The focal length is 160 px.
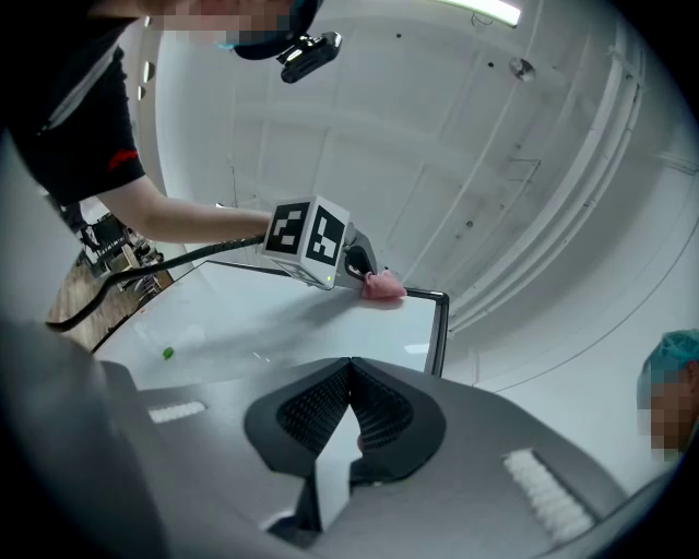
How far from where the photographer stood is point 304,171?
2334 millimetres

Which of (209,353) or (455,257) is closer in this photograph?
(209,353)

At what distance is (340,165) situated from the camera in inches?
81.14

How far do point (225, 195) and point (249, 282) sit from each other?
4464 mm

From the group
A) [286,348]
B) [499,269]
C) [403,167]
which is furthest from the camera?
[403,167]

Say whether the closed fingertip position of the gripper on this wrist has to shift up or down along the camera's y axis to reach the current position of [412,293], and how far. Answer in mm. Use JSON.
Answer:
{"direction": "up", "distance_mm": 30}

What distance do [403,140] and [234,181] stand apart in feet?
11.773

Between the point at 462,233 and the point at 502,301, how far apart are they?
1.107 meters

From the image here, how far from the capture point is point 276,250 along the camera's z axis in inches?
6.05

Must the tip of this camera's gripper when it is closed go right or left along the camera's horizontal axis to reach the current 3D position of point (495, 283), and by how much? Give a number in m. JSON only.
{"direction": "right", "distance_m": 1.150}

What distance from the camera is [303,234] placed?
0.458 ft

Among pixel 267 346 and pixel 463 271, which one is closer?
pixel 267 346

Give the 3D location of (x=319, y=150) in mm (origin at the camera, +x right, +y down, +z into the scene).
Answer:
(-440, -1902, 2035)

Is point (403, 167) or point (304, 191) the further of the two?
point (304, 191)

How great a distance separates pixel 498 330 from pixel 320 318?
1.883 meters

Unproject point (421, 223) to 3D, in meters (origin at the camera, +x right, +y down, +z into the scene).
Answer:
(0.938, -0.749, 2.015)

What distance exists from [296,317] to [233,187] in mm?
4528

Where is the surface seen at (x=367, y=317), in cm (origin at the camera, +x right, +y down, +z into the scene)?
(2.9, 5.9, 26.0)

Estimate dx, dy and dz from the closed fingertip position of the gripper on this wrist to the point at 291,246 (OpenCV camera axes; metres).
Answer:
(-0.046, -0.084, 0.038)

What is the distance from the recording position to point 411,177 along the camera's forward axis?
1760mm

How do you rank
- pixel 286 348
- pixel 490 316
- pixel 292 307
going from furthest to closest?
pixel 490 316 > pixel 292 307 > pixel 286 348

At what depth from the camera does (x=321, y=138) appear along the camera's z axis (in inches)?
75.33

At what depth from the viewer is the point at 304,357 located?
21.7 centimetres

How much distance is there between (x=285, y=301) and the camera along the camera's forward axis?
13.09 inches

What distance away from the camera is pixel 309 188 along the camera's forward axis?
2461 mm

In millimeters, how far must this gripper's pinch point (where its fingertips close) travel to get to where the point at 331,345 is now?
129

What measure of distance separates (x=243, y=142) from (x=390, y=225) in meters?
3.391
